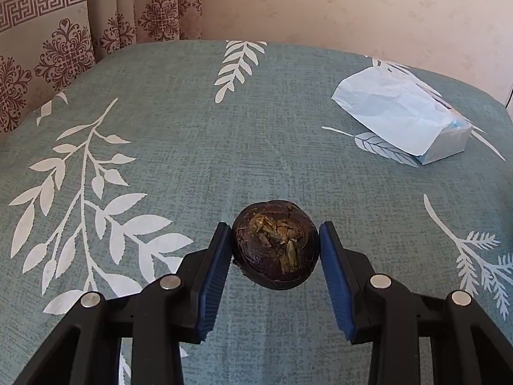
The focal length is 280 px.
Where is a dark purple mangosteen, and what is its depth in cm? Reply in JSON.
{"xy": [275, 244], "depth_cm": 10.6}
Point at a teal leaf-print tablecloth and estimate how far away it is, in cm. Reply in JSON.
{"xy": [171, 141], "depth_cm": 26.1}
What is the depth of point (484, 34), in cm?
86.4
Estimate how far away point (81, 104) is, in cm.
30.0
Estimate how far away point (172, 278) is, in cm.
7.6
